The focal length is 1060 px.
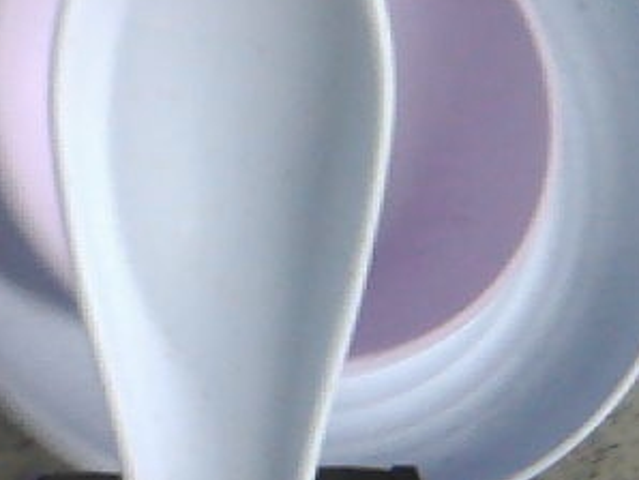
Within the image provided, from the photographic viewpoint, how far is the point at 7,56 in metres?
0.241

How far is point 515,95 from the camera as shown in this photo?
264mm

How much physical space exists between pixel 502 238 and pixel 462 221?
0.041ft

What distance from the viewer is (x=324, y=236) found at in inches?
4.70

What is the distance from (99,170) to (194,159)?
0.011 m

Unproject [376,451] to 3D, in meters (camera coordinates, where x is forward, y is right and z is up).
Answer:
(0.265, 0.014, -0.053)

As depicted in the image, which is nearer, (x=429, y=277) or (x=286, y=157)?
(x=286, y=157)

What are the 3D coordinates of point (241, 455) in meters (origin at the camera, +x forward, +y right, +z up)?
(0.110, -0.008, -0.023)

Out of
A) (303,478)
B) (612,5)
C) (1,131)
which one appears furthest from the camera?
(612,5)

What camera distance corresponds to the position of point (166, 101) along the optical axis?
11.8cm

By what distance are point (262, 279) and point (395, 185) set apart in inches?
6.20

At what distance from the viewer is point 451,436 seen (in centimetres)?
26.9

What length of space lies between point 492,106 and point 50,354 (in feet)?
0.405

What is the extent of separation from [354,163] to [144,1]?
0.029m

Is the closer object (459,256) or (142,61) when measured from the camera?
(142,61)

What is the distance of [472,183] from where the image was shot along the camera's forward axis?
26.3cm

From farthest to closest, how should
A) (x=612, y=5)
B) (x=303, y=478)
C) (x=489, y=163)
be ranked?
(x=612, y=5) → (x=489, y=163) → (x=303, y=478)

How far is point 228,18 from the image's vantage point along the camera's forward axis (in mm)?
118

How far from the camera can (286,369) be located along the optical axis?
0.382 feet

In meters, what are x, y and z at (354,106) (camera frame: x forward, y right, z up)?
(0.119, 0.004, 0.015)

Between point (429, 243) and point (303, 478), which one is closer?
point (303, 478)

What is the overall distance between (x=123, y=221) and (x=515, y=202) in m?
0.152

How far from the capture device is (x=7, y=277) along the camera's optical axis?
0.247 m
